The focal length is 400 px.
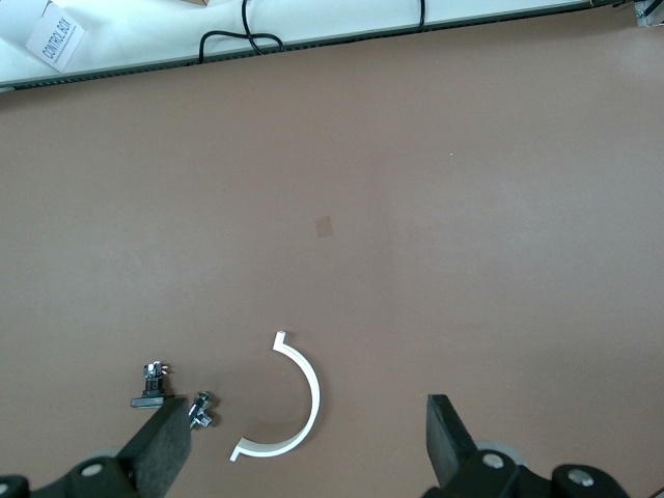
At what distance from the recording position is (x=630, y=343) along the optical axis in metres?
0.546

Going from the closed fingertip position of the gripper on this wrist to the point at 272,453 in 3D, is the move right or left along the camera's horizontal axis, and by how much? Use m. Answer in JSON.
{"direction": "left", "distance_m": 0.079}

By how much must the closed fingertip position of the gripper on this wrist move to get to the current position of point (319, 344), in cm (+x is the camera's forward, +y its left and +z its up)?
(42.0, 1.3, -7.0)

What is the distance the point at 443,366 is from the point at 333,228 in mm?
251

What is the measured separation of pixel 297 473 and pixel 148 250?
398 millimetres

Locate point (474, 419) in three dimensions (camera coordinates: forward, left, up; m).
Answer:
(0.560, -0.195, -0.233)

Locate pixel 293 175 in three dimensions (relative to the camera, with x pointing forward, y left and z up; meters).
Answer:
(0.597, 0.063, 0.115)

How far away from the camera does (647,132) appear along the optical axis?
1.820 feet

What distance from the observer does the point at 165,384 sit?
0.600m

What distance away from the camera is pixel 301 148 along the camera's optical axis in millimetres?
598

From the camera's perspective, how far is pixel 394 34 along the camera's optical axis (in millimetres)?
595

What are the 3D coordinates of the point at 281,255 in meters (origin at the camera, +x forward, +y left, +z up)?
(0.594, 0.079, -0.003)

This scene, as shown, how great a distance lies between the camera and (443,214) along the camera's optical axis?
22.66 inches

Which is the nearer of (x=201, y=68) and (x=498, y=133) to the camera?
(x=498, y=133)

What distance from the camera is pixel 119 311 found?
0.612 m

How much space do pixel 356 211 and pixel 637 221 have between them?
39.0cm

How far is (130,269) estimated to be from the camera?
614mm

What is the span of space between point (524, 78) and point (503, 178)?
149 mm

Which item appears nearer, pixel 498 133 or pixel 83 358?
pixel 498 133

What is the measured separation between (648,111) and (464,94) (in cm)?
25.3

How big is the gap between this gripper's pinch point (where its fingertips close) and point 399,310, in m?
0.424

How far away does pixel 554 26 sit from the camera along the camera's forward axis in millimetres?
572

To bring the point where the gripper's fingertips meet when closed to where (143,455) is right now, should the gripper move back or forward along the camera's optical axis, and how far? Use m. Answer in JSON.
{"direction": "back", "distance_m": 0.049}

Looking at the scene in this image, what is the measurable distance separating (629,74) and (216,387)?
74.2 centimetres

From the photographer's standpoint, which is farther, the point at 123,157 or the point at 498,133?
the point at 123,157
